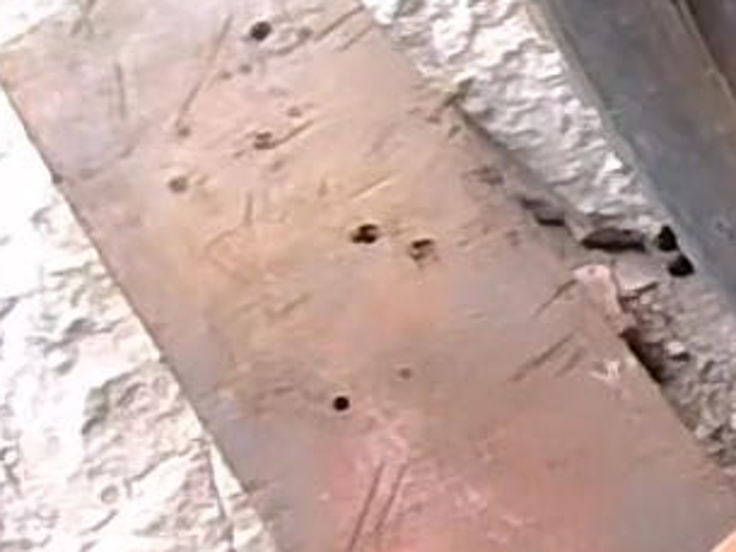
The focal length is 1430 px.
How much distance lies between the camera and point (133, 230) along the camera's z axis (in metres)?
0.627

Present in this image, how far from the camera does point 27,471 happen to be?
66.5 cm

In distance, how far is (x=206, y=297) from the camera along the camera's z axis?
1.973 feet

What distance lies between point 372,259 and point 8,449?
0.664 feet

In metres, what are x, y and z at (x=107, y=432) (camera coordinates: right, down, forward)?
(-0.118, 0.072, 0.666)

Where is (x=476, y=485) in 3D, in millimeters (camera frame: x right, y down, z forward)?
(41, 80, 537)

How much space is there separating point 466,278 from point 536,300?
31 millimetres

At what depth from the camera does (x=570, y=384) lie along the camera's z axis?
0.542m

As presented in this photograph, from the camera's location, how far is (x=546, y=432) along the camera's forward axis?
0.537 meters

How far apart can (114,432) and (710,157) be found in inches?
11.76

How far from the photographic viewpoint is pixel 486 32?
2.426 feet

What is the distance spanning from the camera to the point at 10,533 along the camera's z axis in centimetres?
64.5

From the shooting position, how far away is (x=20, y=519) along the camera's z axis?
651mm

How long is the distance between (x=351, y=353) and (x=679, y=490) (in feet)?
0.472

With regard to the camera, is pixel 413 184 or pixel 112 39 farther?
pixel 112 39

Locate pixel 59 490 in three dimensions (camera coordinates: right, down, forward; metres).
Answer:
(-0.138, 0.097, 0.656)

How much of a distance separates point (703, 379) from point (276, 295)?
0.214 m

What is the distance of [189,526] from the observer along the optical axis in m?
0.636

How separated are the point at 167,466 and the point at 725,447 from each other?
0.255 meters
